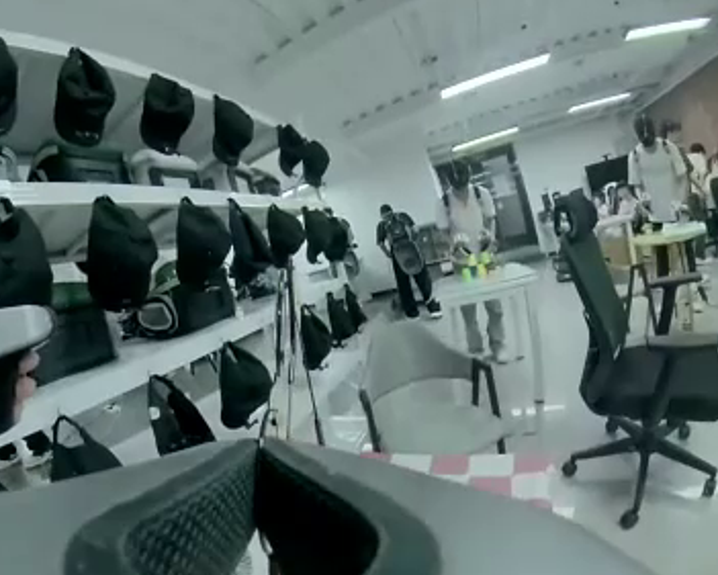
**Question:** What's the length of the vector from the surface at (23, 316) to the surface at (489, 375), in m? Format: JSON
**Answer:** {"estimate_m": 1.276}

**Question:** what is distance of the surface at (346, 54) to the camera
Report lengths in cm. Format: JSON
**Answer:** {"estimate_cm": 239.0}

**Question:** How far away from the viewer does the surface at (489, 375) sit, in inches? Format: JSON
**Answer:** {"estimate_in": 45.0}

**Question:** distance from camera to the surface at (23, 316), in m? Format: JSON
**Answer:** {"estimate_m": 0.118}

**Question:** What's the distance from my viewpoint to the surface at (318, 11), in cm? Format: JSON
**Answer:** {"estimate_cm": 176.6}

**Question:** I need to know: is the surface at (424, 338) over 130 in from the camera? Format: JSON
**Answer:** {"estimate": false}

